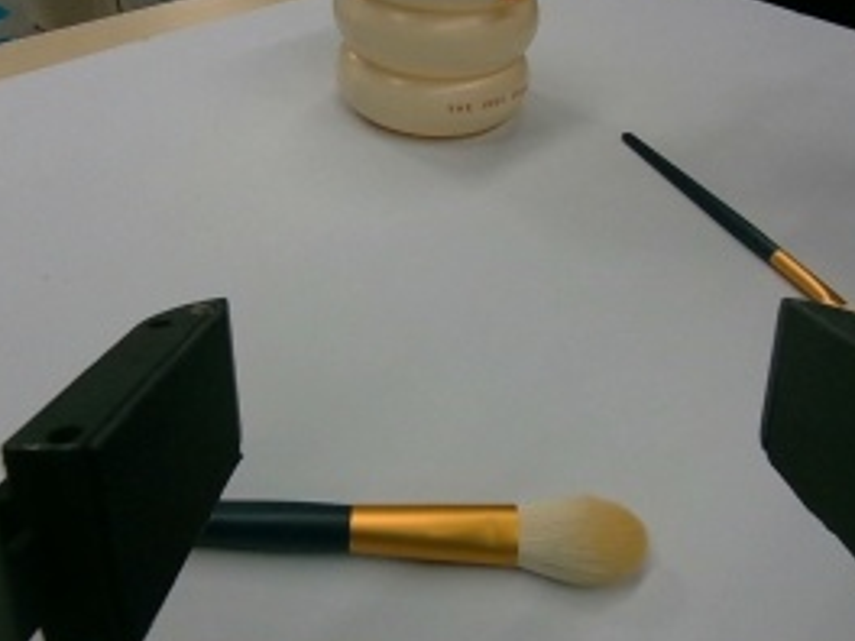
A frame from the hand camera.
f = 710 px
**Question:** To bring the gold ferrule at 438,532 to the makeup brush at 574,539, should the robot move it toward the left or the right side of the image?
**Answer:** right

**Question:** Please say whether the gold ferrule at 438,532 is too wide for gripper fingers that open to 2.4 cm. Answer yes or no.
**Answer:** No.

